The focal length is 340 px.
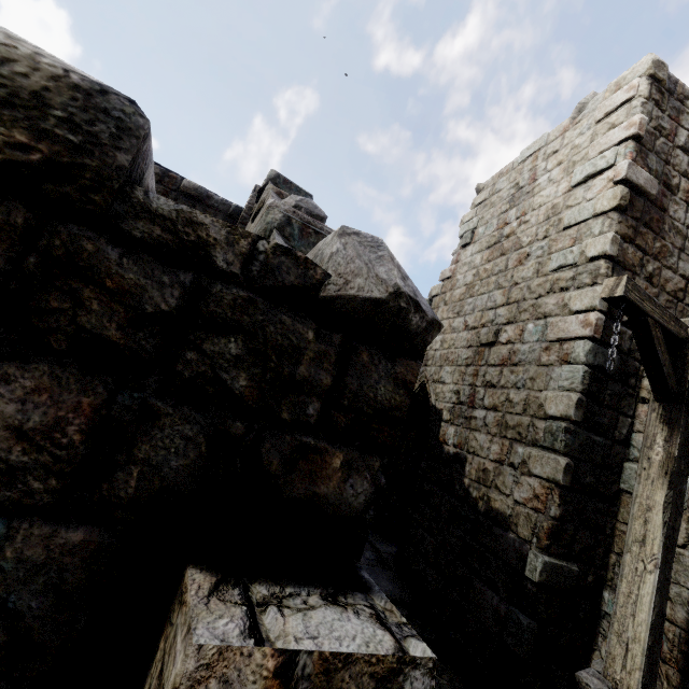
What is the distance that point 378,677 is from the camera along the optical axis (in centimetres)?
101

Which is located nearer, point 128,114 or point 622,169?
point 128,114

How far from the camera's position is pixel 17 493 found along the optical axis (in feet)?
3.51

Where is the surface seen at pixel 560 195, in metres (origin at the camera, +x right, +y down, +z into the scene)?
(4.02, -2.78, 6.42)

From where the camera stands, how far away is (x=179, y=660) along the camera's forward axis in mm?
891

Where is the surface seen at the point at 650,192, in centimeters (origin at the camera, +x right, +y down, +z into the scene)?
(472, -235, 530)

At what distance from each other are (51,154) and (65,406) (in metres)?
0.78

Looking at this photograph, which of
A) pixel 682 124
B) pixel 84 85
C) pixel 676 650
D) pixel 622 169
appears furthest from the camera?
pixel 682 124

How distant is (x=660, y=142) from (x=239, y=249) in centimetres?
751

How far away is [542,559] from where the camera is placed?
427cm

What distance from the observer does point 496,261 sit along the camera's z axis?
7.55 m

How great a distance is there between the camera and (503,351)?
20.7ft

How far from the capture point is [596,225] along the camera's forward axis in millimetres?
5387

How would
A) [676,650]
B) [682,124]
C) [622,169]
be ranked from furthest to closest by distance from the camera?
[682,124] → [622,169] → [676,650]

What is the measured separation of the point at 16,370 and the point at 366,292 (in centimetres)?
123

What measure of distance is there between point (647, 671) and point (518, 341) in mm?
4228

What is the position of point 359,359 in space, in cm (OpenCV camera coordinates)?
(7, 7, 157)

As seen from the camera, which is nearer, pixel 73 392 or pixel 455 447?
pixel 73 392

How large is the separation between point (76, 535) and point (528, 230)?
7.93 m

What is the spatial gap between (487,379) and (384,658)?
5997mm

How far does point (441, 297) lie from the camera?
9312 mm

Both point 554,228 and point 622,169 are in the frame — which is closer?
point 622,169

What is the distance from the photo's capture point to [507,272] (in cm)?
705
